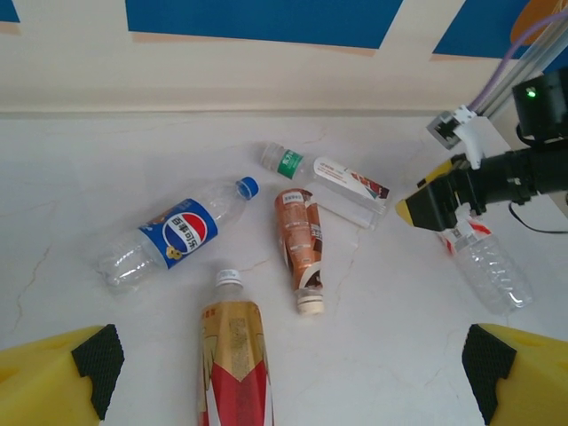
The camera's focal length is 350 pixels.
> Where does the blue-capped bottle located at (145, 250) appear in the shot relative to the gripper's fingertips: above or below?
Above.
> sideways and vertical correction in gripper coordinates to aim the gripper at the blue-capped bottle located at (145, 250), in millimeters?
Left: 159 mm; down: 134 mm.
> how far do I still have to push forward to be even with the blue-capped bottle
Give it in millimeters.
260 mm.
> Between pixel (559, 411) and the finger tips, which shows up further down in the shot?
Pixel (559, 411).
